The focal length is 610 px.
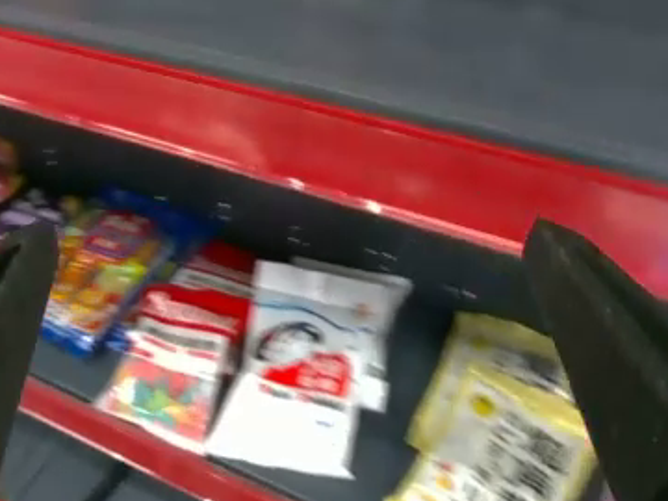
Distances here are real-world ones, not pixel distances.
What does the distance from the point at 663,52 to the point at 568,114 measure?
3.69 inches

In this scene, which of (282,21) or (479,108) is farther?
(282,21)

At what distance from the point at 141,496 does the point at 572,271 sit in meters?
0.972

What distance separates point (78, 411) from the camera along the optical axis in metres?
0.609

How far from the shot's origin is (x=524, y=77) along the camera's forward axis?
29.4 cm

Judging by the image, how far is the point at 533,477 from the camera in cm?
58.7

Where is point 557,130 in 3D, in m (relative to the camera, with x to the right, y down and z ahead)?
(0.087, -0.047, 0.257)

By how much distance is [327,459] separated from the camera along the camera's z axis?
1.905ft

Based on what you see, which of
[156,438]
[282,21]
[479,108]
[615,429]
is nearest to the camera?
[615,429]

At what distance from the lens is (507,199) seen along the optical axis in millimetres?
254

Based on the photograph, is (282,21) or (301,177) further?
(282,21)

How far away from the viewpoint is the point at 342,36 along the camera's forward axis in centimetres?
31.5

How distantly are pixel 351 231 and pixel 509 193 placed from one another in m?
0.486

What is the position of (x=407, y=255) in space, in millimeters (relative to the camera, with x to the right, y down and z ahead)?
(83, 6, 731)

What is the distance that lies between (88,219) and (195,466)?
35.9cm

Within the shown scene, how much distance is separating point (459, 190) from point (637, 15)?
0.186 metres

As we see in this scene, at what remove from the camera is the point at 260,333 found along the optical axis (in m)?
0.640

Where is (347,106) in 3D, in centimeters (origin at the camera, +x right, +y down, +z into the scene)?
(0.6, -6.2, 26.7)

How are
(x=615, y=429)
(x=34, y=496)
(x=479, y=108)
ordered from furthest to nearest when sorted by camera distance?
(x=34, y=496)
(x=479, y=108)
(x=615, y=429)

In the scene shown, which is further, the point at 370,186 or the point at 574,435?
the point at 574,435

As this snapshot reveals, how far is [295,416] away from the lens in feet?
1.952

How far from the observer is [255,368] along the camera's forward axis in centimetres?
61.6

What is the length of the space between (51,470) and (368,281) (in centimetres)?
64.3
